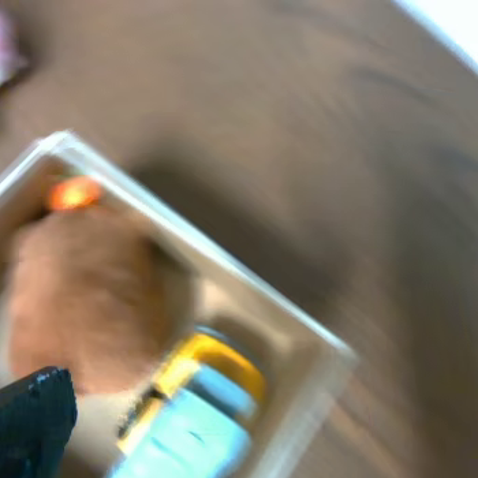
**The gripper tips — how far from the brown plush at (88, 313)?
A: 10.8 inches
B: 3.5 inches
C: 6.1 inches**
C

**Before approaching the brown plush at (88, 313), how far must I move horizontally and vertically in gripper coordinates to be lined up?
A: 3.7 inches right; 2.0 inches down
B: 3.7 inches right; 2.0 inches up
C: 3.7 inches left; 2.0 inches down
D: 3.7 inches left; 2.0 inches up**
C

